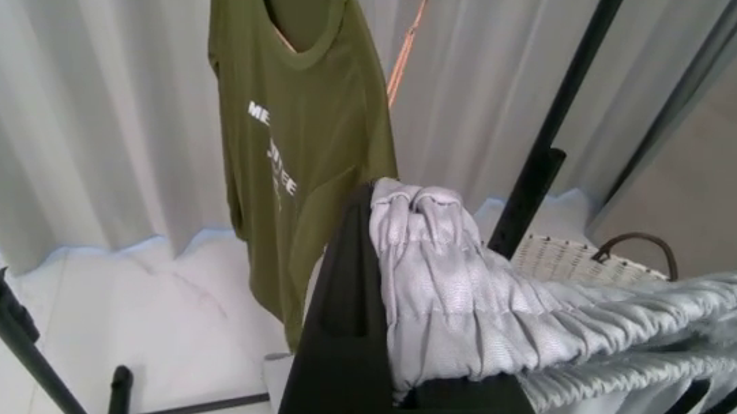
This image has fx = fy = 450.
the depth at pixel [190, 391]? About 0.990 metres
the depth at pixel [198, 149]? About 1.138 metres
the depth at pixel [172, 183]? About 1.147 metres
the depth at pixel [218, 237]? About 1.336 metres
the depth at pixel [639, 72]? About 1.428 metres
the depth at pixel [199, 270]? About 1.242 metres
